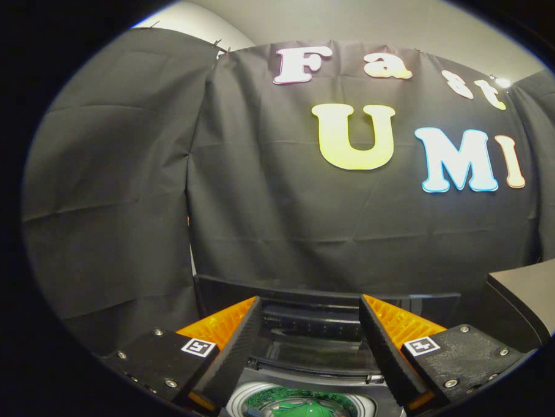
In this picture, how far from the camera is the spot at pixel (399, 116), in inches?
Depth: 24.4 inches.
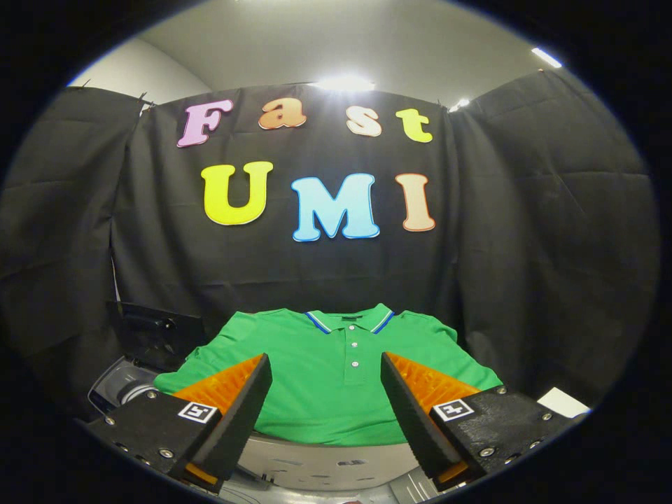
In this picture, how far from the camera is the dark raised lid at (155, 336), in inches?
Depth: 15.1 inches.
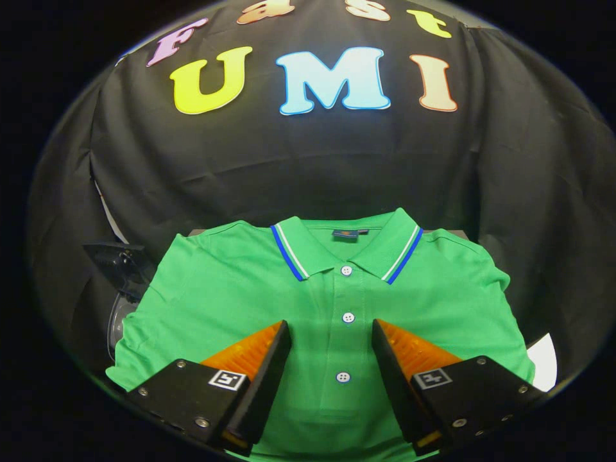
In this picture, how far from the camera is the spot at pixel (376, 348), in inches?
Depth: 4.5 inches.
